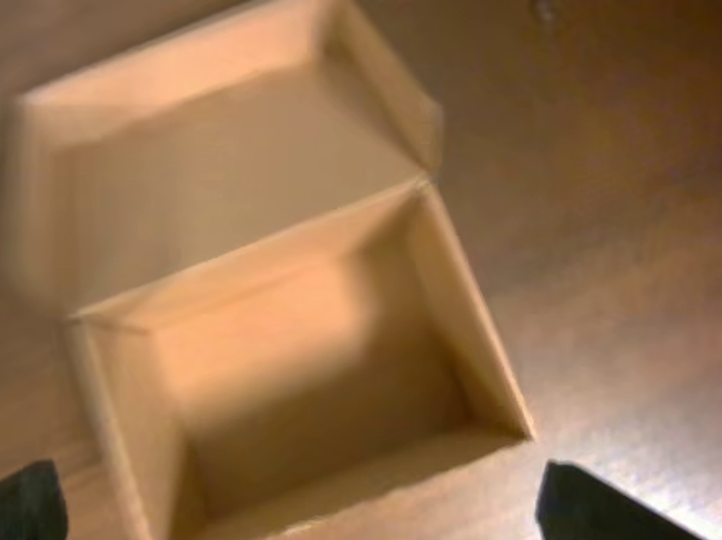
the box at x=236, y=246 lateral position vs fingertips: Left by 36 mm.
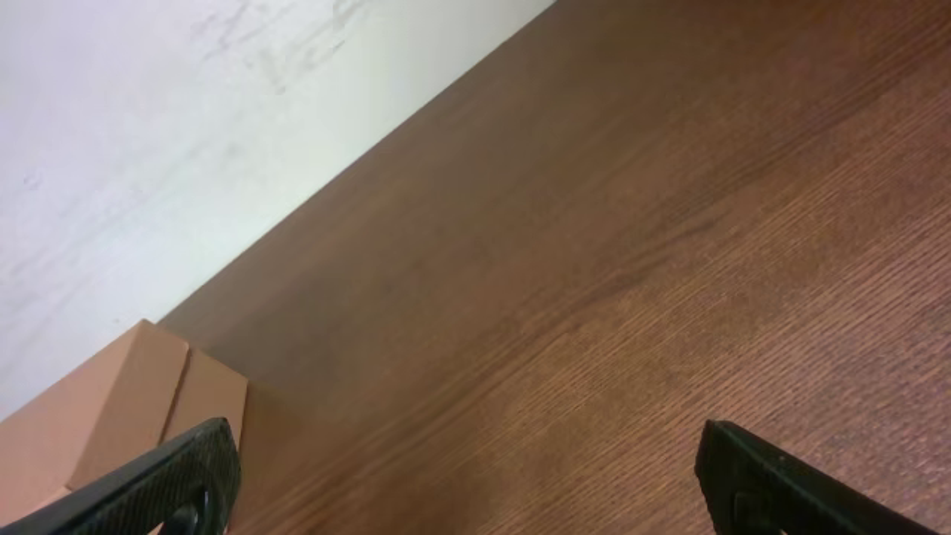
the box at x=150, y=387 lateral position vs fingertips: Left by 220 mm.
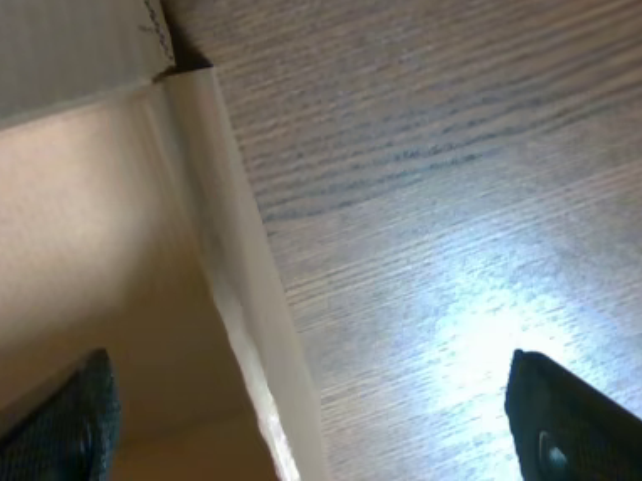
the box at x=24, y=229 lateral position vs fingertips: Left by 103 mm.
